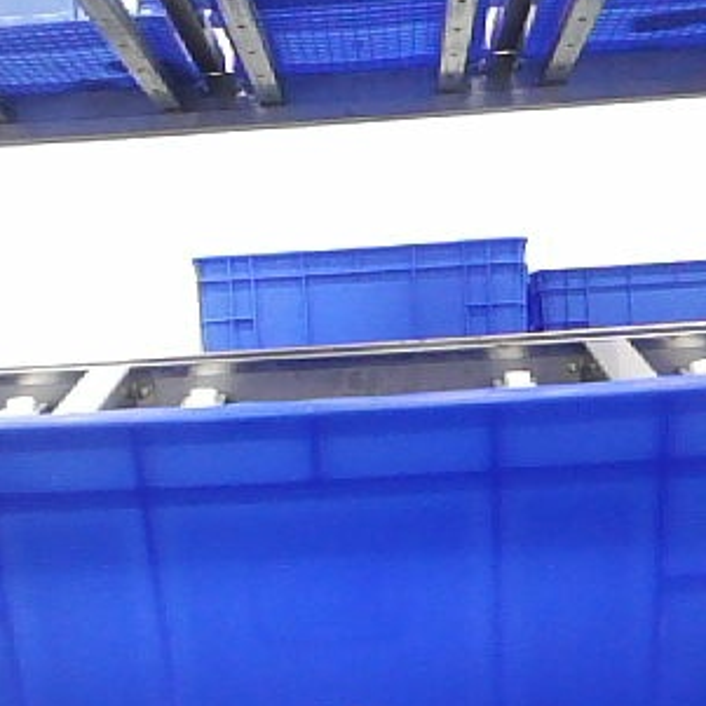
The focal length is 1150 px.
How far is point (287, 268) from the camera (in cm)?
151.1
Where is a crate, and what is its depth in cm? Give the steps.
Location: (423, 292)
Edge pixels: (200, 306), (523, 284)
Span in pixels = √((523 - 200)² + (306 - 284)²) = 324 px
True span ≈ 42.3 cm
Distance from the camera = focal length · true span / span in pixels = 1150 · 42.3 / 324 = 150.1 cm
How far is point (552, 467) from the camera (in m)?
0.447
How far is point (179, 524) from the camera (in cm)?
46.0
